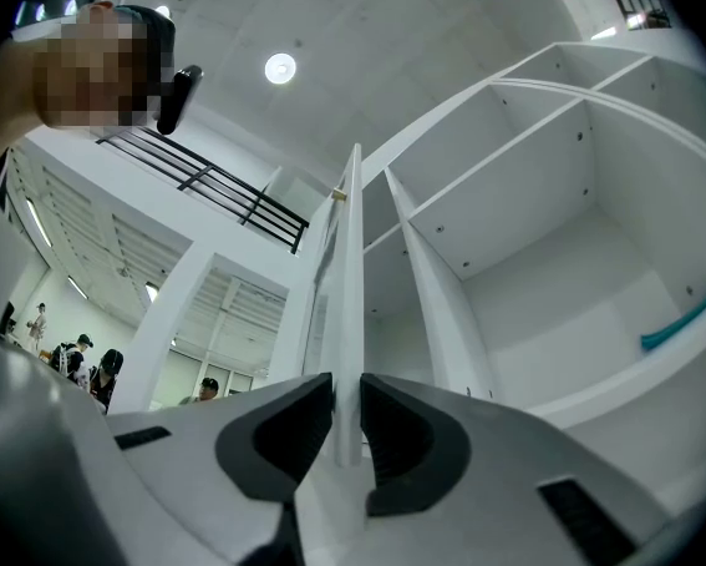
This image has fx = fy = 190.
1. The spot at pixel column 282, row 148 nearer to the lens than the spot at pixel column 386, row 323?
No.
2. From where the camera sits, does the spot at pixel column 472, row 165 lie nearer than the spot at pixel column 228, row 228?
Yes.
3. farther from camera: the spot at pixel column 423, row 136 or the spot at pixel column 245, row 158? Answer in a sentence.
It would be the spot at pixel column 245, row 158.
